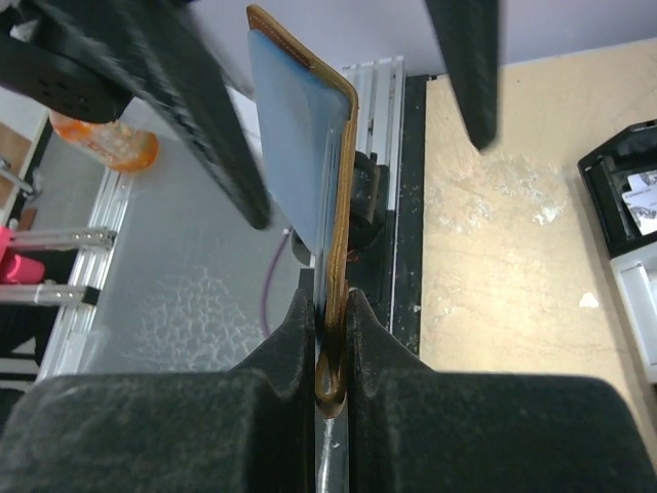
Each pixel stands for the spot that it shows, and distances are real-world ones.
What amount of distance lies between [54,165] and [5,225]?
420 mm

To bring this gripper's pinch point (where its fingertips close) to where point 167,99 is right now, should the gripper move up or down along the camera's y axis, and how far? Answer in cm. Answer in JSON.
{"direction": "up", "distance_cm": 5.2}

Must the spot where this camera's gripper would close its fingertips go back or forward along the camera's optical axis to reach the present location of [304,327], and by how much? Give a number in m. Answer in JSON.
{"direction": "back", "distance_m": 0.046}

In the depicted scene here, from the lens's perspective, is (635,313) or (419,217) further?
(419,217)

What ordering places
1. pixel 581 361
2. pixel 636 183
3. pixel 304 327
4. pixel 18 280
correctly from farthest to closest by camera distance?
pixel 18 280
pixel 636 183
pixel 581 361
pixel 304 327

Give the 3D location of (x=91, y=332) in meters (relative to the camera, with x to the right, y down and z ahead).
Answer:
(-0.404, 0.133, 0.663)

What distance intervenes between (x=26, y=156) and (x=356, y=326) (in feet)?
9.607

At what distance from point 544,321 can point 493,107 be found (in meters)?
0.396

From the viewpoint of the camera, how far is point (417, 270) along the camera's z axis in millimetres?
511

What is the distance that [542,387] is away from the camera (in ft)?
0.110

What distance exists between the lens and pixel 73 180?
7.201ft

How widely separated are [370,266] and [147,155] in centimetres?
48.2

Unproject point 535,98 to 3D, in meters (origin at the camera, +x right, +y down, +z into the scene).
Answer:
(0.268, -0.206, 0.534)

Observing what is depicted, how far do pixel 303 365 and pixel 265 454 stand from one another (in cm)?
4.0

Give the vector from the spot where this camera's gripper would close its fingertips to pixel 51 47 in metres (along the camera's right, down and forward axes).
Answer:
(-0.181, -0.147, 0.106)

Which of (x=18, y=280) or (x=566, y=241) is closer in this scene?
(x=566, y=241)

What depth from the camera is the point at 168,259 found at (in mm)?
657

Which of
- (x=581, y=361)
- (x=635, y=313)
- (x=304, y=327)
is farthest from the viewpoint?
(x=581, y=361)

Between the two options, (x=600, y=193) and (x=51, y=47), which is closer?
(x=51, y=47)

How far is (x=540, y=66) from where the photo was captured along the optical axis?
54.9 centimetres

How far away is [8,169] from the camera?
2.227m

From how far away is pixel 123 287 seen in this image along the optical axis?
2.205ft

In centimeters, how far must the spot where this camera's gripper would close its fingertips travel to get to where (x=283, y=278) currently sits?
42.2

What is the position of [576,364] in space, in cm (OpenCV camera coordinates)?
(24.9, 11.6, 41.1)

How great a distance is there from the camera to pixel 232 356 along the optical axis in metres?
0.551

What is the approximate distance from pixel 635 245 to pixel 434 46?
1.292 feet

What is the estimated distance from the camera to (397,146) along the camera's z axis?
1.914 feet
